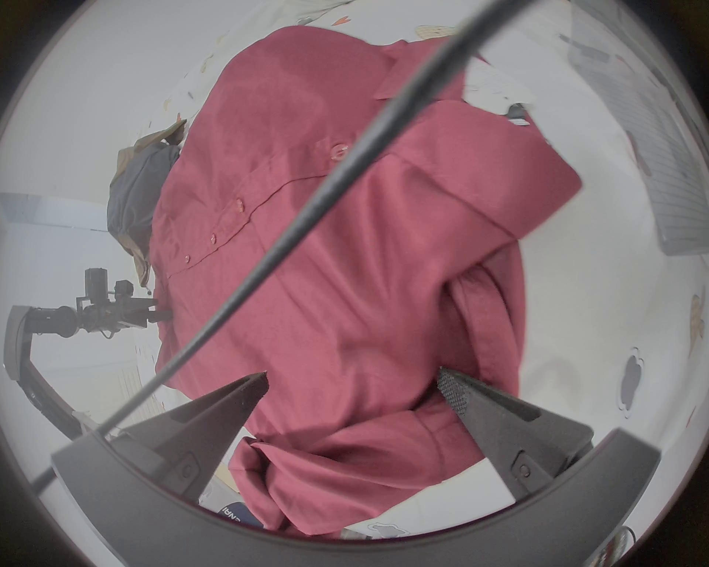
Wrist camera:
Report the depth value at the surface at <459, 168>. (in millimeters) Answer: 78 millimeters
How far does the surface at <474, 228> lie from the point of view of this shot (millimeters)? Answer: 82 millimeters
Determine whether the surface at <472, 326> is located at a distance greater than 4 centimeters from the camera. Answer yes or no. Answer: Yes
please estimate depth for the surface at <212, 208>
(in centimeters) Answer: 17.9 centimeters
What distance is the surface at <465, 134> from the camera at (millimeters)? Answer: 74 millimeters
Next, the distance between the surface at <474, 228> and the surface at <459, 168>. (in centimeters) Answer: 3.0 centimeters
